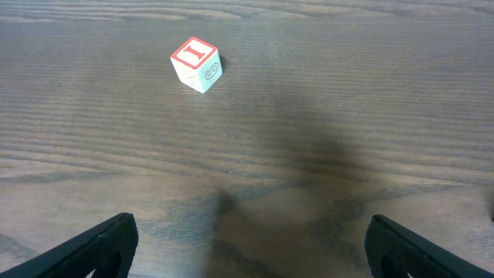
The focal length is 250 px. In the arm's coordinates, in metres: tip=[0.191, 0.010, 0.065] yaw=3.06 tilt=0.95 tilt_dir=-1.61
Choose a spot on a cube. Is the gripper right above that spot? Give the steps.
Cube: at (196, 62)
Spot straight below the gripper: (253, 247)
Error right in the image ~ -0.045 m
Error up in the image ~ 0.137 m
Image right, in the arm's axes = (cos(yaw), sin(yaw)) = (cos(3.06), sin(3.06)) = (-0.997, 0.082)
Image up, in the arm's axes = (-sin(yaw), cos(yaw)) = (-0.082, -0.997)
Move = error right * image right + error up * image up = -0.045 * (-0.997, 0.082) + 0.137 * (-0.082, -0.997) = (0.034, -0.140) m
Target = tip + move = (0.191, 0.010) + (0.034, -0.140) = (0.225, -0.130) m
Length of the move = sqrt(0.034**2 + (-0.140)**2) = 0.144 m
Lined up (within 0.02 m)? 0.144 >= 0.02, so no
